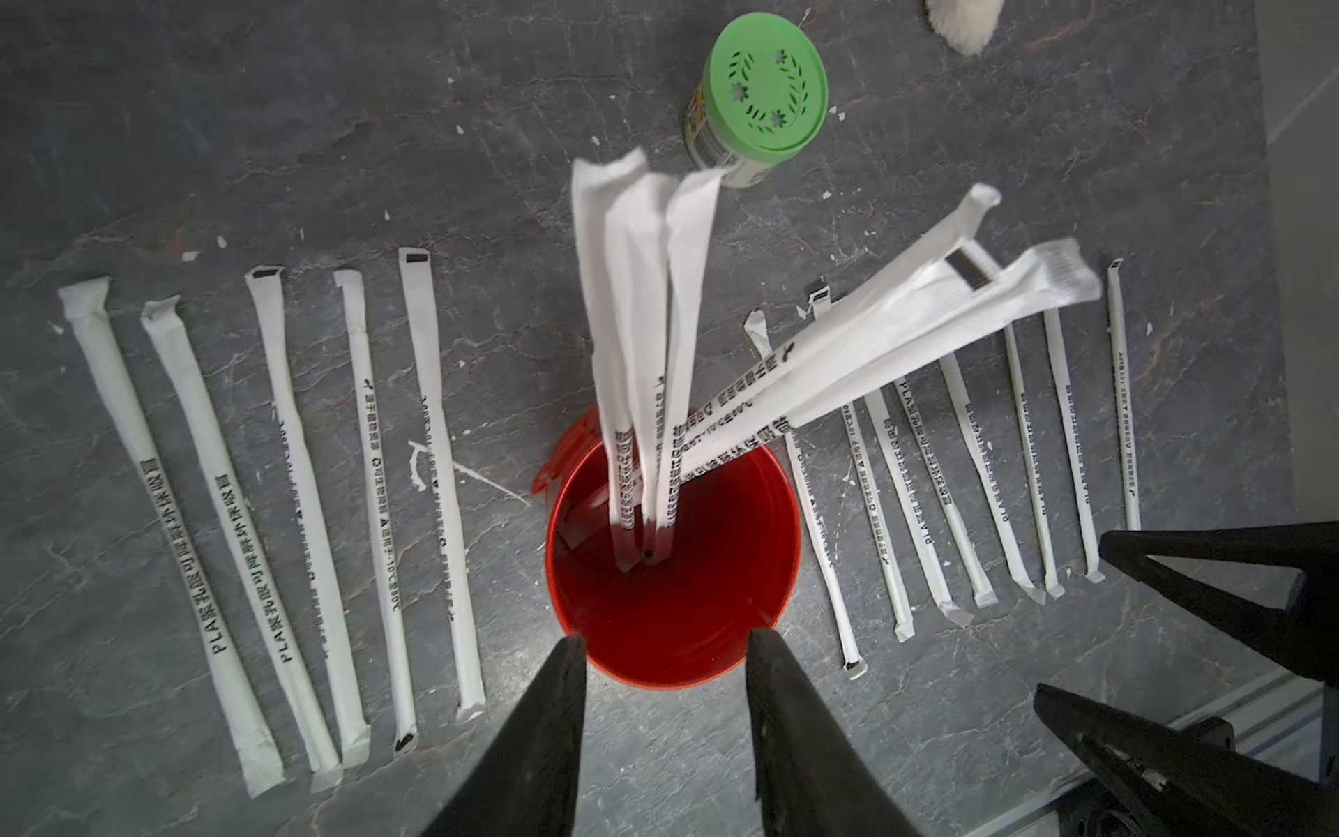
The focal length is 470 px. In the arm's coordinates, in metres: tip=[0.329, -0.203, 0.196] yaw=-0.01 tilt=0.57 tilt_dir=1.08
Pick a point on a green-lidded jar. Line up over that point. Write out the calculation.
Green-lidded jar: pixel (760, 100)
Where the gripper would land: (580, 507)
Gap right in the image ≈ 0.087 m
Gap up in the image ≈ 0.201 m
Image right, in the arm's axes = (cos(yaw), sin(yaw)) = (cos(-0.01), sin(-0.01)) = (1.000, -0.010)
Image up, in the arm's axes = (-sin(yaw), cos(yaw)) = (0.010, 1.000)
Move = gap right × image right + gap up × image up = 0.087 × (1.000, -0.010) + 0.201 × (0.010, 1.000) = (0.089, 0.200) m
Target = tip + move = (0.329, -0.203) + (0.089, 0.200) = (0.418, -0.003) m
Distance to move = √(0.089² + 0.200²) = 0.219 m
Lined up to begin with (within 0.02 m)? 0.219 ≥ 0.02, so no
